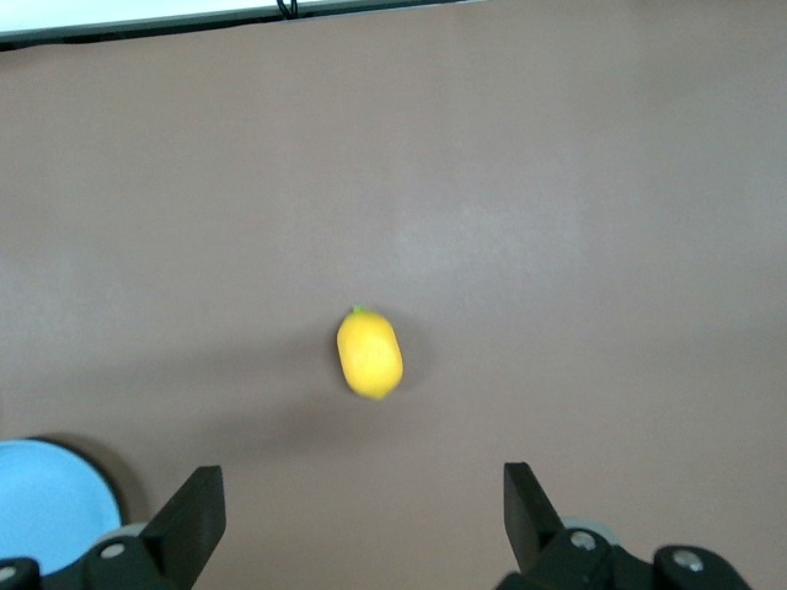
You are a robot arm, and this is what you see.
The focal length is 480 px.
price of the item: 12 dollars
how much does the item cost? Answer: it costs 12 dollars.
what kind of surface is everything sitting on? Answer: a plain greyish-beige surface
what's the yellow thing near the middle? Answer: a lemon, possibly a toy one
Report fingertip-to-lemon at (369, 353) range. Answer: Approx. 27.3 centimetres
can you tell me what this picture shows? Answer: a yellow lemon sits on a plain greyish-beige surface, with a round blue object at the left edge and black gripper parts along the bottom.
